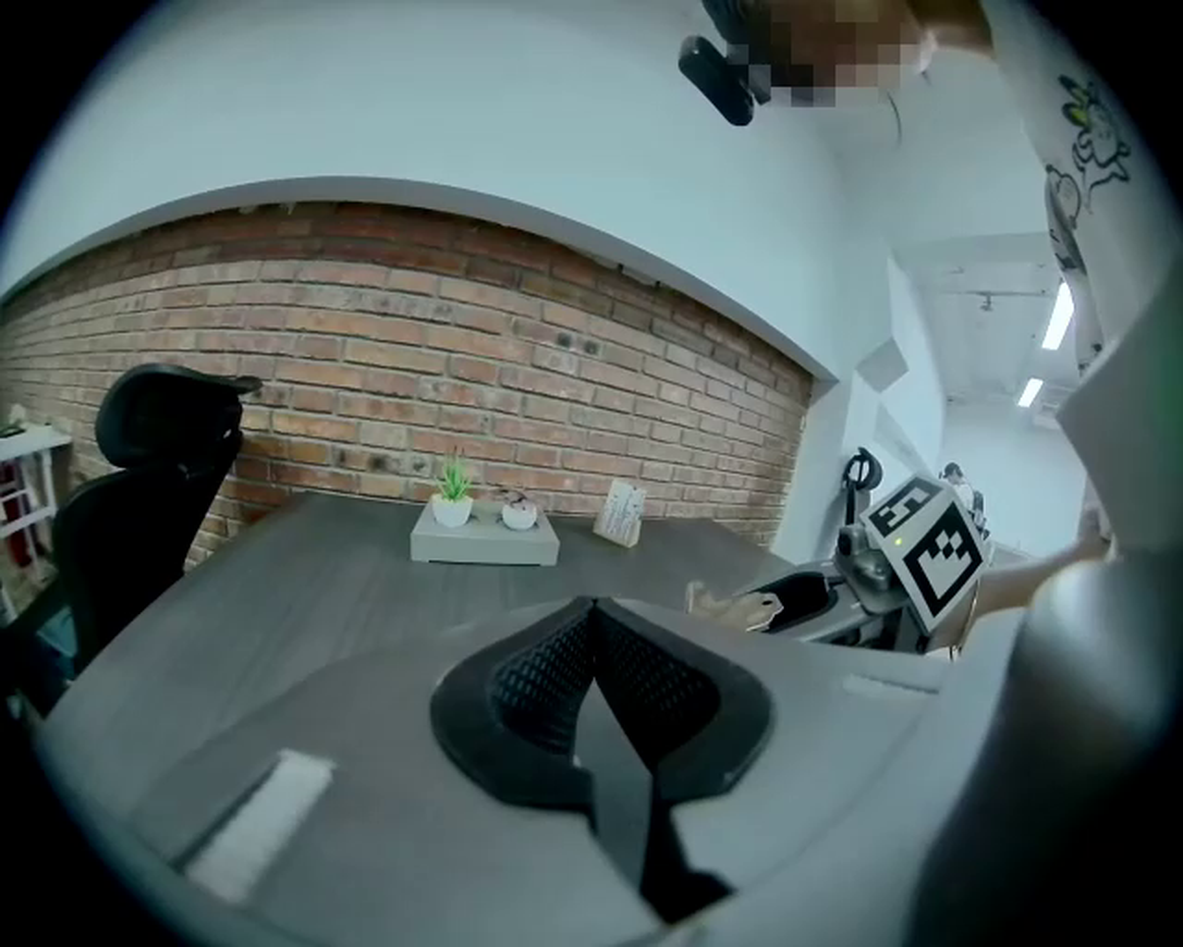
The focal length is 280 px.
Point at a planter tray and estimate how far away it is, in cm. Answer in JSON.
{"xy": [483, 541], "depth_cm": 42.4}
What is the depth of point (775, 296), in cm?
69.0
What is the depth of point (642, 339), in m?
0.71
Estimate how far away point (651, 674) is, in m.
0.07
